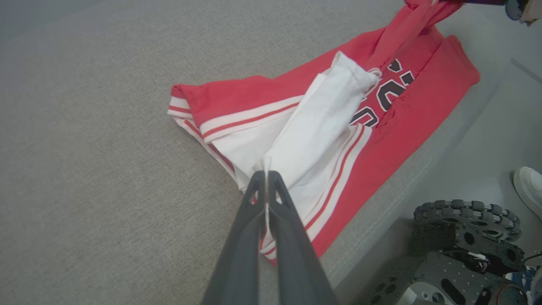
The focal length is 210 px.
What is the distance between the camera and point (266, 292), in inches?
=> around 6.7 in
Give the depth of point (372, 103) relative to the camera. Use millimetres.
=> around 253 mm
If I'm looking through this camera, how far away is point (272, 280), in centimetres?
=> around 17.6 cm
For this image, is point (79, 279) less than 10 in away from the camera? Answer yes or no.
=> yes
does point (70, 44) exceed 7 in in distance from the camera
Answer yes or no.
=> yes
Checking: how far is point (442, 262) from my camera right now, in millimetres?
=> around 389 mm
